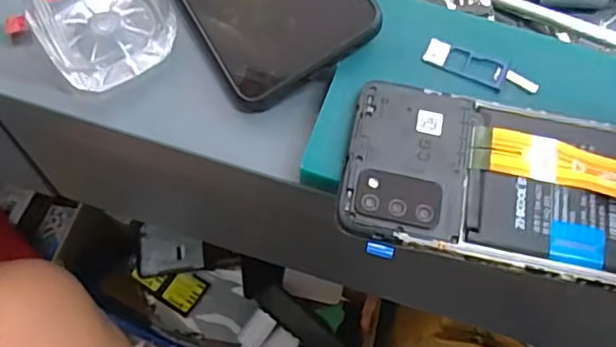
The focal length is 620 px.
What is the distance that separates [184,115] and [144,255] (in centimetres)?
50.1

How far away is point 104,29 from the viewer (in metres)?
0.293

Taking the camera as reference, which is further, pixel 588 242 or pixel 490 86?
pixel 490 86

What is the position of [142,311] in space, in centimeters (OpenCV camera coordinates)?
(-20.4, 16.8, 75.7)

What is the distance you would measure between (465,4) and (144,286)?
56.1 centimetres

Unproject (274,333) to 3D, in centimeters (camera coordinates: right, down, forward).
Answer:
(-3.8, 17.8, 69.7)

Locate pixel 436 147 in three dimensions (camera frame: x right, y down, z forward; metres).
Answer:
(0.054, -0.011, 0.259)

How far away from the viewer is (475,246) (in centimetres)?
24.3

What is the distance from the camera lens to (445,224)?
0.801 feet

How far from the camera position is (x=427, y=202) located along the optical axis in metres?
0.247

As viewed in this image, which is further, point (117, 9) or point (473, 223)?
point (117, 9)

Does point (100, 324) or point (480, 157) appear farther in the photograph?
point (100, 324)

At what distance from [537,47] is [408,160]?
0.092 m

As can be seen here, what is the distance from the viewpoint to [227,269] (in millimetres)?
749

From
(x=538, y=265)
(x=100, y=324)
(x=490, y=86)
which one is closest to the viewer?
(x=538, y=265)

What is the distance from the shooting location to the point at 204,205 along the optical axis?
953 mm

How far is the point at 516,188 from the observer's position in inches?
9.89

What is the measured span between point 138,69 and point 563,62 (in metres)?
0.201

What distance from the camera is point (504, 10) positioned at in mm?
318

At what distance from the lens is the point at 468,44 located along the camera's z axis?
28.9 centimetres

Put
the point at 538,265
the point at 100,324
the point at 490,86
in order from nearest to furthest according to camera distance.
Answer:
the point at 538,265, the point at 490,86, the point at 100,324

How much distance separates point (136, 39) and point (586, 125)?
0.691 feet

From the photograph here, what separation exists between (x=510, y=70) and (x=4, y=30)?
0.807 ft
